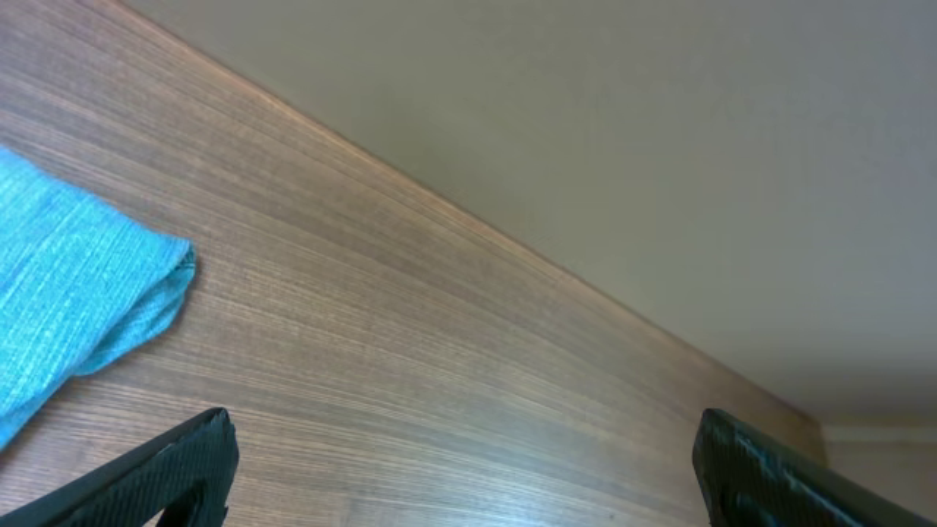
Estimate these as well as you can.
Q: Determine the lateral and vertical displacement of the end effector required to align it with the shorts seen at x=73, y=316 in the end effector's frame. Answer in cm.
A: Left 20.0 centimetres, then down 5.6 centimetres
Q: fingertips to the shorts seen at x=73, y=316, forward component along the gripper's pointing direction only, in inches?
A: 5.1 inches
